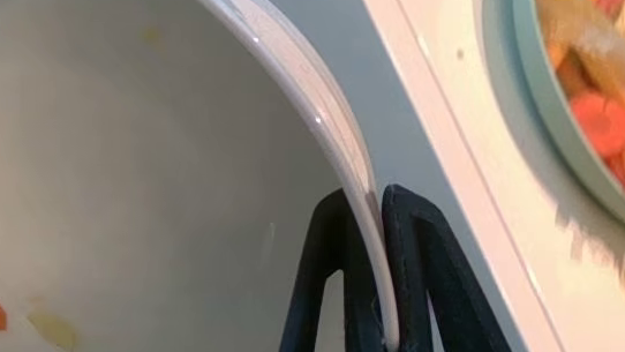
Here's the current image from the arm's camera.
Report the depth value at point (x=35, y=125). about 16.3 centimetres
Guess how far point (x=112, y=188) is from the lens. about 17.0 centimetres
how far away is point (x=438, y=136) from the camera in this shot about 31.1 centimetres
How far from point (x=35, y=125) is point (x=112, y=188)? about 2.1 centimetres
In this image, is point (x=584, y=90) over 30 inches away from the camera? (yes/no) no
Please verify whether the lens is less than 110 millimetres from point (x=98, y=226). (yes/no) no
